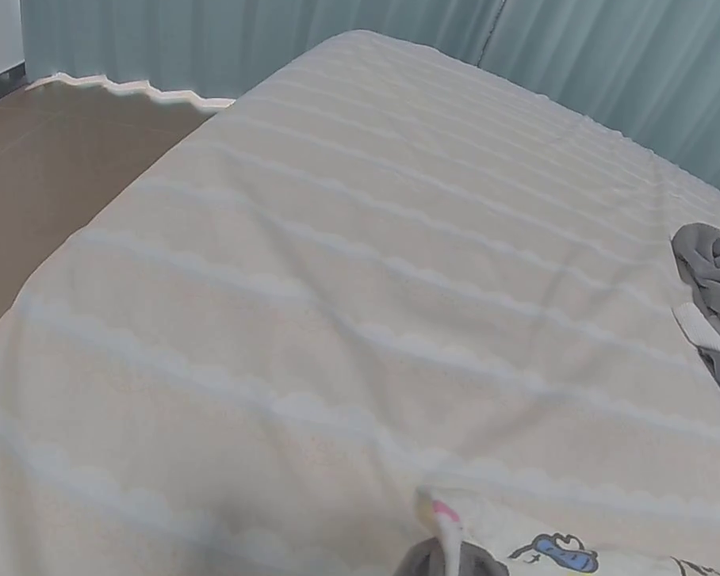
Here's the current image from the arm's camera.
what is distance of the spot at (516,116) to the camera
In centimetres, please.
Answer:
Looks like 72.6 cm.
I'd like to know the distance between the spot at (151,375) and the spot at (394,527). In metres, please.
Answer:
Looks like 0.155 m.
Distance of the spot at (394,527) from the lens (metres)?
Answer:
Roughly 0.181 m.
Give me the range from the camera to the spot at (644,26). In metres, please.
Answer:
The camera is 0.949 m from the spot at (644,26).
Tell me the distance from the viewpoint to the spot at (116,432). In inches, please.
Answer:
The depth is 7.7 in.
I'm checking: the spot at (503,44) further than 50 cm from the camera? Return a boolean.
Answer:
True
